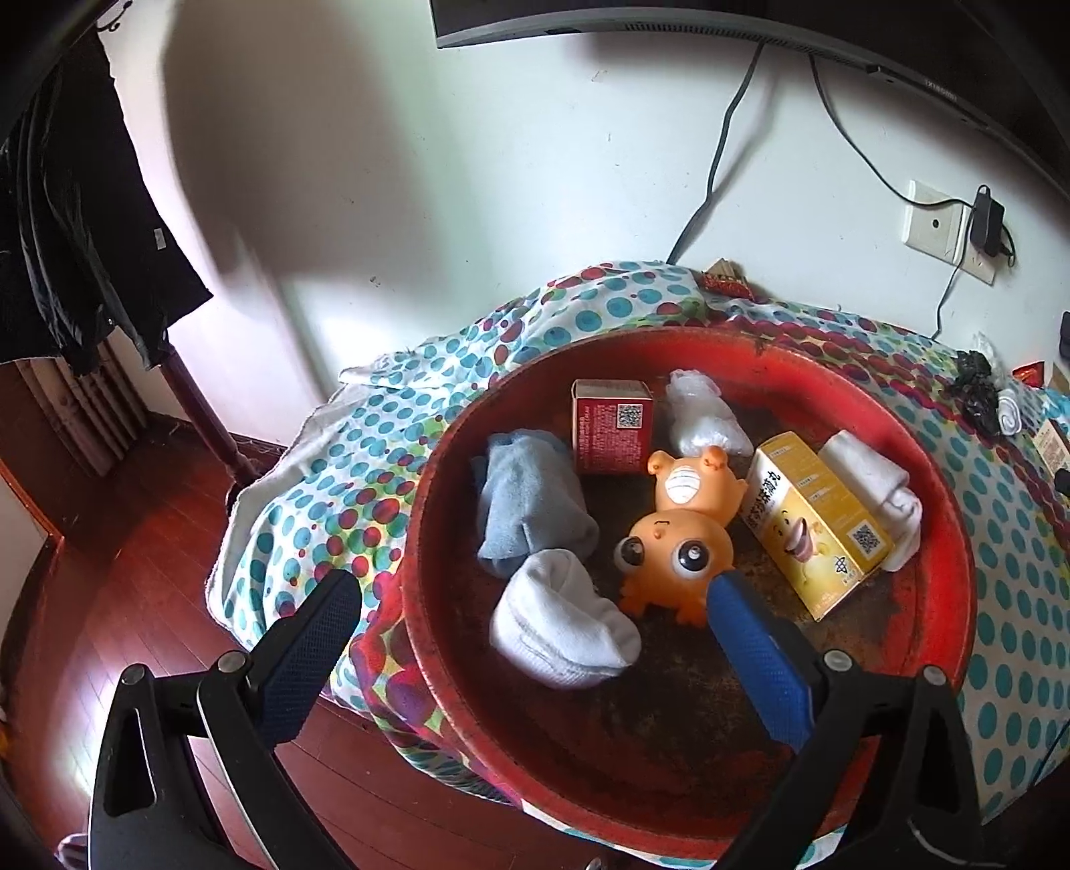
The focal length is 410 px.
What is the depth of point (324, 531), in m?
0.364
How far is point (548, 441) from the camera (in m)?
0.240
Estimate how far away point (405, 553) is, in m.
0.179
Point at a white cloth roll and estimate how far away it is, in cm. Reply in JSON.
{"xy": [877, 496], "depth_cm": 15.9}
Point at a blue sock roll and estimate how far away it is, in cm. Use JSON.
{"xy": [529, 509], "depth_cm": 17.9}
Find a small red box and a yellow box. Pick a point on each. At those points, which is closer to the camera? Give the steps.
Small red box: at (612, 436), depth ≈ 21.7 cm
Yellow box: at (816, 523), depth ≈ 15.3 cm
Compare the depths: 15.3 < 21.7
Closer: yellow box
